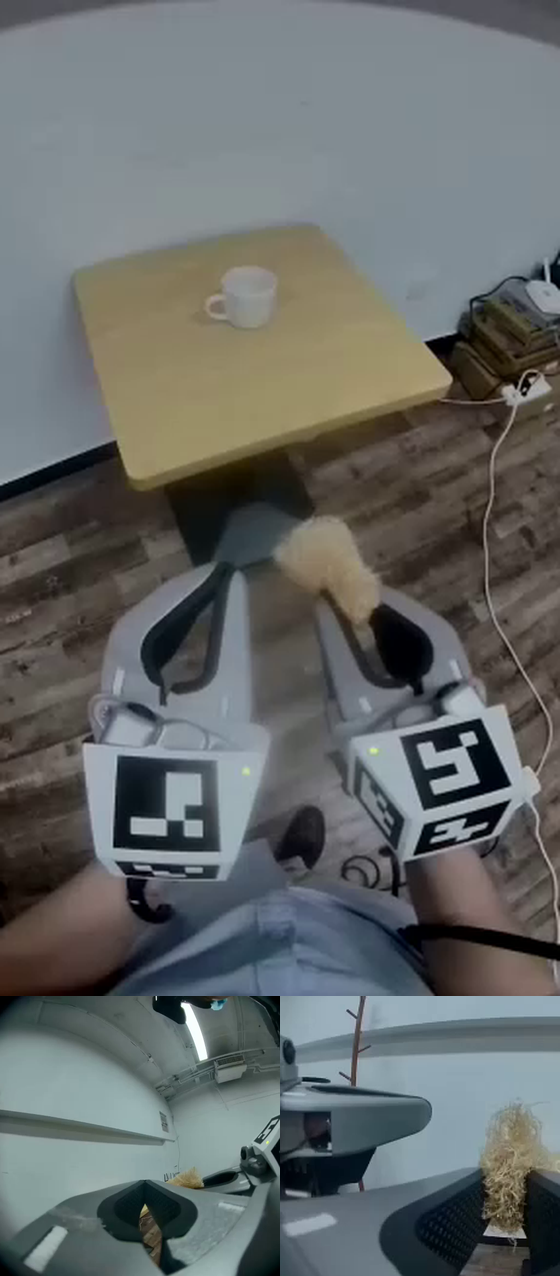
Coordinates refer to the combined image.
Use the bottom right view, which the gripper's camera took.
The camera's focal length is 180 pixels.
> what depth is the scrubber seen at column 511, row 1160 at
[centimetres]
8
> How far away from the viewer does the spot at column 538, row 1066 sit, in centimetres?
77
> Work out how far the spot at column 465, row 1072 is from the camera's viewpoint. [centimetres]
101
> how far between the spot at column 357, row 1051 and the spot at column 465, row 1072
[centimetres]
69
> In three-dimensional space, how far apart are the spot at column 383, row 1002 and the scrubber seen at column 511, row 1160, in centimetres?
134
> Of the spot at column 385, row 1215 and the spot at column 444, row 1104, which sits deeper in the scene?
spot at column 444, row 1104
